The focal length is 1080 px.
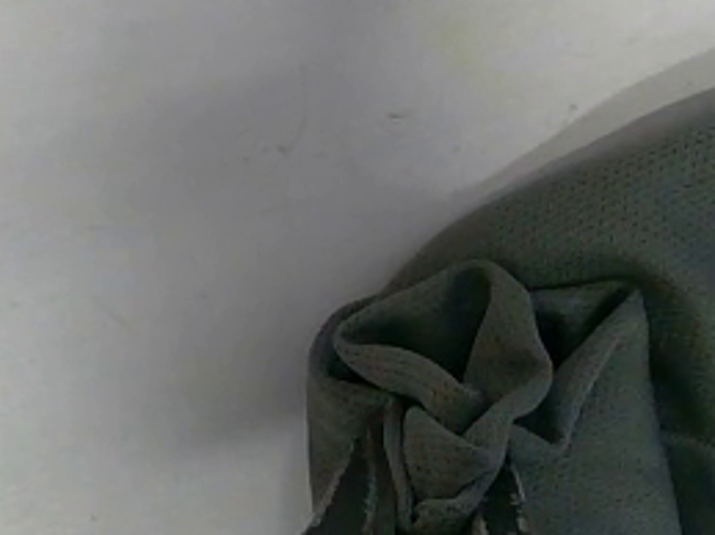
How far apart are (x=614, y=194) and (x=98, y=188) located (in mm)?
72

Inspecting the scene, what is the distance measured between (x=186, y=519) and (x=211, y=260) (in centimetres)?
4.3

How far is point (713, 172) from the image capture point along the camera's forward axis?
0.160 meters

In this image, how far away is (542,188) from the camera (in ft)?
0.528

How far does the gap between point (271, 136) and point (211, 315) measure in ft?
0.090

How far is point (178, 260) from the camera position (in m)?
0.153

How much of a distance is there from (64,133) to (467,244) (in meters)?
0.058

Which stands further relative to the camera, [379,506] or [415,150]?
[415,150]

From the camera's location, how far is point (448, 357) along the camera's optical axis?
16.0 centimetres

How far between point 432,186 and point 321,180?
1.6 cm

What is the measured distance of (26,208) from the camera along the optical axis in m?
0.146

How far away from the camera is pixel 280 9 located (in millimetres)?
144

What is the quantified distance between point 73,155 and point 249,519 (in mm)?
64

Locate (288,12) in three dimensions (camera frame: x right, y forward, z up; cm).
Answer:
(-0.8, 14.5, 3.3)

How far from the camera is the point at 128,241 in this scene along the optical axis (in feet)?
0.494

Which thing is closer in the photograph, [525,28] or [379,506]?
[379,506]

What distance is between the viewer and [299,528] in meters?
0.175

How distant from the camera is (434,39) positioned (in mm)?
151

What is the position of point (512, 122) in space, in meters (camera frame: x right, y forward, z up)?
(0.023, 0.158, 0.021)

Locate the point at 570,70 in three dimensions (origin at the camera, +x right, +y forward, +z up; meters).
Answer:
(0.031, 0.157, 0.029)
